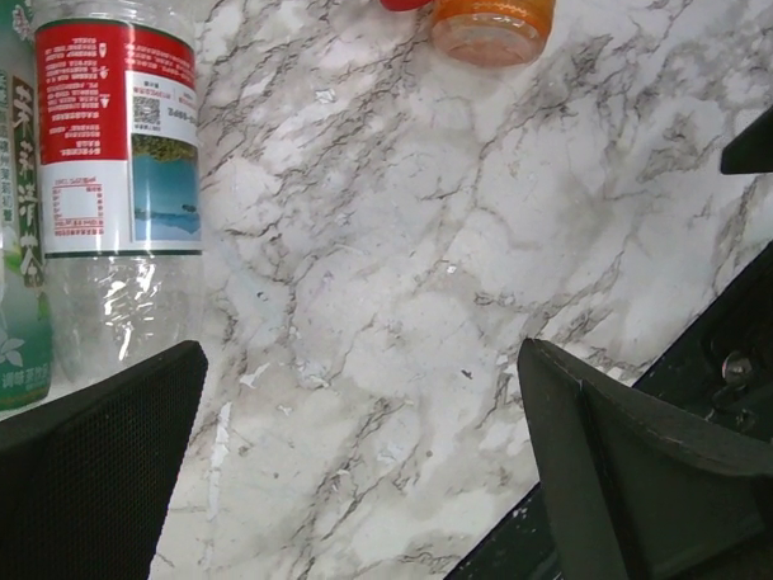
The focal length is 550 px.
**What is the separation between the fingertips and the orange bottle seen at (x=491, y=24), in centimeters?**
around 20.7 cm

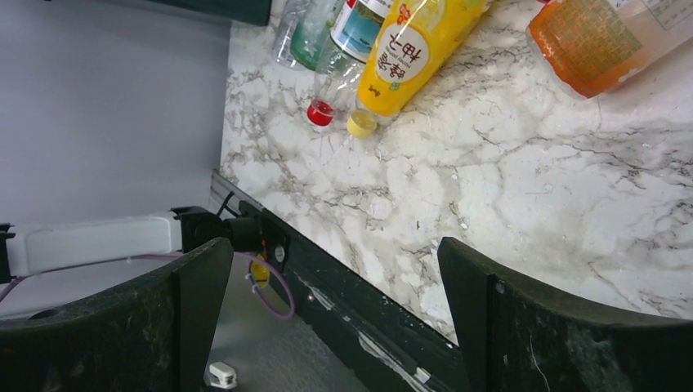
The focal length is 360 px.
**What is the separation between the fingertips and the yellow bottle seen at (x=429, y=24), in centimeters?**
around 21.1 cm

